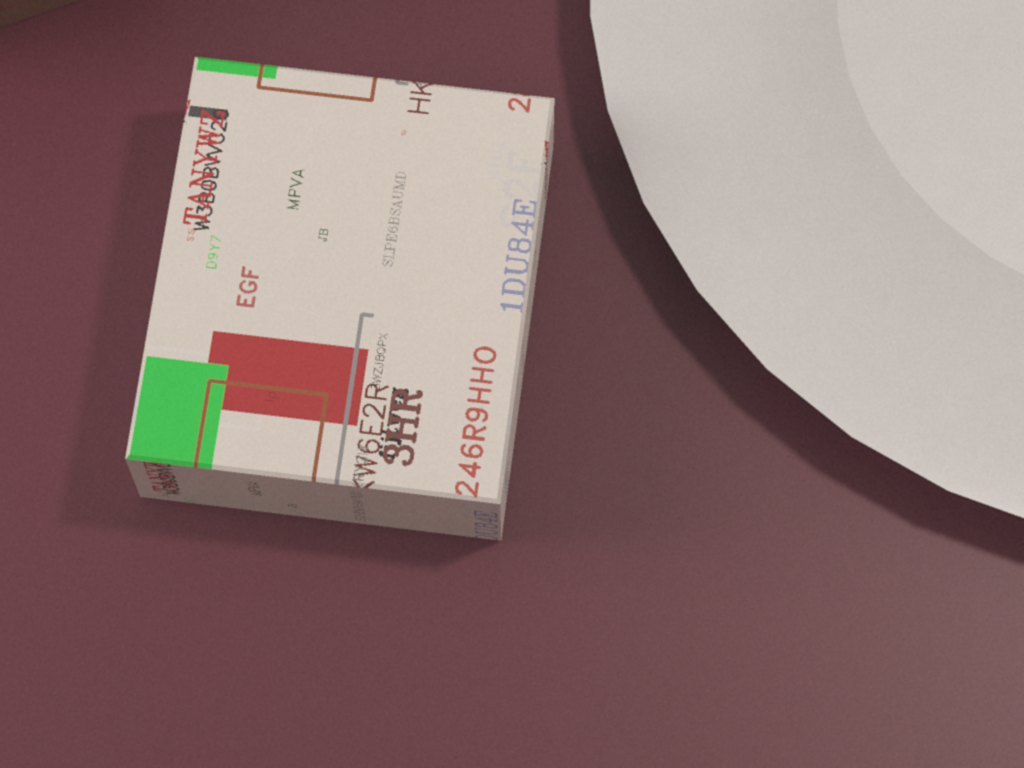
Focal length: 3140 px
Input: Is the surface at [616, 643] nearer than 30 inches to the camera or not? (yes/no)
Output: Yes.
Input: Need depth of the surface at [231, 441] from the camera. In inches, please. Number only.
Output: 24.8
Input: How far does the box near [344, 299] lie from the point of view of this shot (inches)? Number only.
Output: 25.2
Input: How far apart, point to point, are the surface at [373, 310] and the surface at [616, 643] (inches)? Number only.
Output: 3.3
